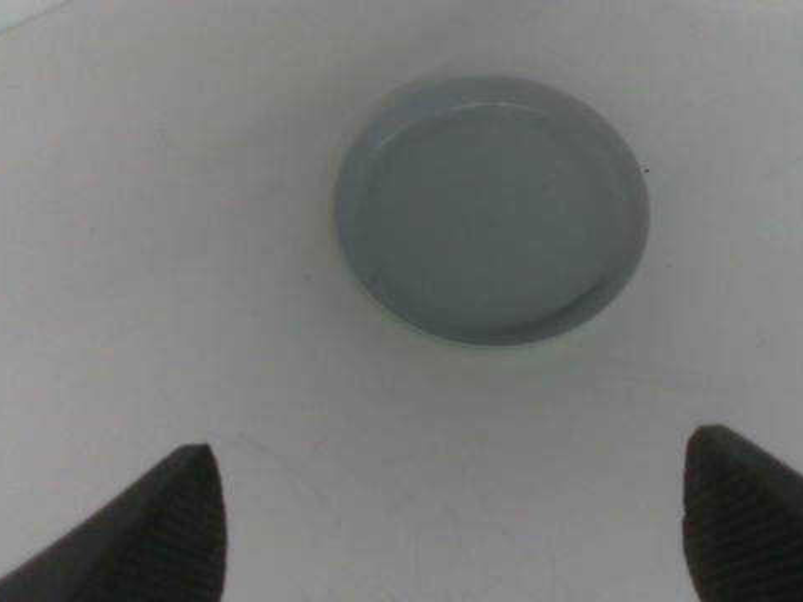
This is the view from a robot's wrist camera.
1. What does the grey-blue bowl @ (492, 204) measure across in centimetres?
19.6
2. What's the depth of the grey-blue bowl @ (492, 204) in this frame in centimetres?
48.1
